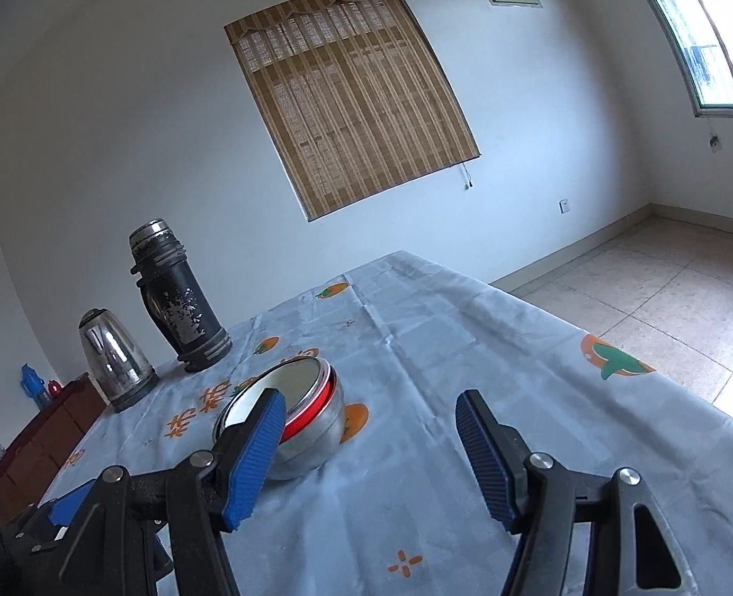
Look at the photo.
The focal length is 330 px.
Find the distance between the spot at x=199, y=200 and the camera. I need it in m. 1.72 m
How far is the spot at x=426, y=469 from where the picture was taken, in m? 0.21 m
Camera distance of the spot at x=376, y=474, in m? 0.23 m
Could you estimate how far the spot at x=432, y=255 is from the camera, in m? 2.03 m
The spot at x=300, y=221 vs the spot at x=384, y=522, which is nearer the lens? the spot at x=384, y=522
